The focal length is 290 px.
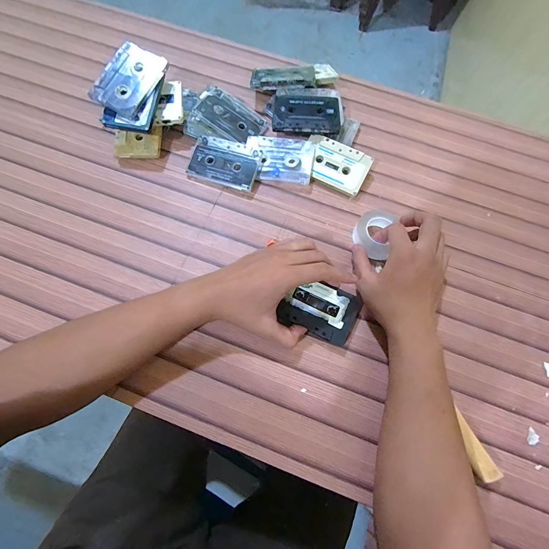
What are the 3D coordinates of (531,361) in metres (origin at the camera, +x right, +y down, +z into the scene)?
(0.310, 0.105, 0.352)

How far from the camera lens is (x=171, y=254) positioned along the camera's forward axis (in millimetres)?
387

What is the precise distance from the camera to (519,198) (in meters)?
0.433

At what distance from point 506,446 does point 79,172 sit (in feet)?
2.134

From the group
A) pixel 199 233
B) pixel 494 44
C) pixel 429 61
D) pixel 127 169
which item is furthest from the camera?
pixel 429 61

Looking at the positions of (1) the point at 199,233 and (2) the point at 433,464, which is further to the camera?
(1) the point at 199,233

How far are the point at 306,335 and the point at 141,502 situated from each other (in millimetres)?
329

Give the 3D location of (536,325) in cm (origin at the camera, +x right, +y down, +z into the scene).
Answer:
(33.5, 6.5, 37.2)

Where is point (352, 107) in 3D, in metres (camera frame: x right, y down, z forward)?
(0.127, -0.275, 0.478)

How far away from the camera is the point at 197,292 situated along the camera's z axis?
0.305 meters

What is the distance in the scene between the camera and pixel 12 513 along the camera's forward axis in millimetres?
892

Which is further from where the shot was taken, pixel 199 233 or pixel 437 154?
pixel 437 154

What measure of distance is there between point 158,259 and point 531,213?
53.1cm

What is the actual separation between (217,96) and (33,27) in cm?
42.2

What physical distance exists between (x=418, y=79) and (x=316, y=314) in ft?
5.925

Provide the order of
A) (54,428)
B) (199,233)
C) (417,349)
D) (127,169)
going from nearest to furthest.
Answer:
1. (417,349)
2. (199,233)
3. (127,169)
4. (54,428)

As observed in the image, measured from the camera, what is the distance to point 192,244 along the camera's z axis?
0.388m

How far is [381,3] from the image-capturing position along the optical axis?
5.749 feet

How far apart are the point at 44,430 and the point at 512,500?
3.996 ft

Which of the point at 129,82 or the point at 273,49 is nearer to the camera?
the point at 129,82

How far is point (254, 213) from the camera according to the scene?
409 millimetres

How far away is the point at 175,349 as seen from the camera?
33.6cm

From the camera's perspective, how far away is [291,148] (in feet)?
1.396
